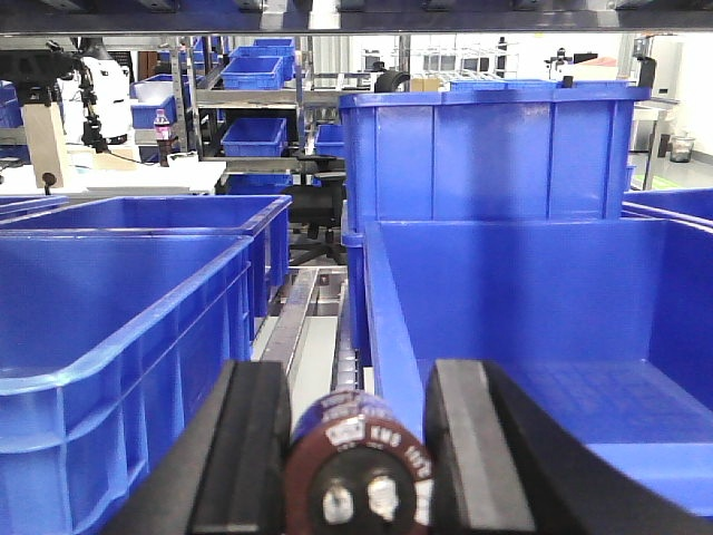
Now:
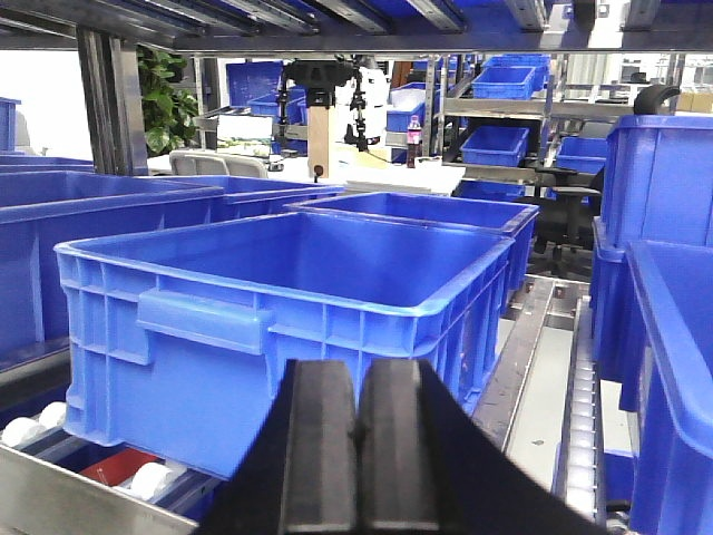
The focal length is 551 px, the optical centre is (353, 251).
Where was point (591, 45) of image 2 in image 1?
[312, 26]
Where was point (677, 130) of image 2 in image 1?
[393, 108]
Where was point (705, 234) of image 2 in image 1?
[432, 208]
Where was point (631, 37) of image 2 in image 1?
[347, 18]
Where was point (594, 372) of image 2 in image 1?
[356, 360]
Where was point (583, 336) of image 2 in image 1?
[345, 321]
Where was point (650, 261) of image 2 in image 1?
[379, 244]
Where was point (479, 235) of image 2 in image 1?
[216, 238]
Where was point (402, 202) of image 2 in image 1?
[141, 207]
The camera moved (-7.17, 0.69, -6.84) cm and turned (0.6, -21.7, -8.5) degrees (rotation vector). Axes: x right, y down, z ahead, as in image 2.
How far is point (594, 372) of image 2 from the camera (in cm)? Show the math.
Same point in image 1: (356, 360)
Lens distortion: small
Without the rotation = (356, 360) rotated by (-0.6, 21.7, 8.5) degrees = (556, 390)
Parallax in x = 556 - 594 = -38 px
Pixels from centre = 556 - 353 = 203 px
Depth = (focal length × move right - pixels from centre × move ahead) / parallax = (551 × (-7.17) - 203 × (-6.84)) / (-38) = (-3950.67 - (-1388.52)) / (-38) = -2562.15 / (-38) = 67.4 cm
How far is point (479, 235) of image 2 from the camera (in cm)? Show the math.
Same point in image 1: (216, 238)
Lens distortion: small
Without the rotation = (216, 238) rotated by (-0.6, 21.7, 8.5) degrees = (430, 240)
Parallax in x = 430 - 479 = -49 px
Pixels from centre = 430 - 353 = 77 px
Depth = (focal length × move right - pixels from centre × move ahead) / parallax = (551 × (-7.17) - 77 × (-6.84)) / (-49) = (-3950.67 - (-526.68)) / (-49) = -3423.99 / (-49) = 69.9 cm
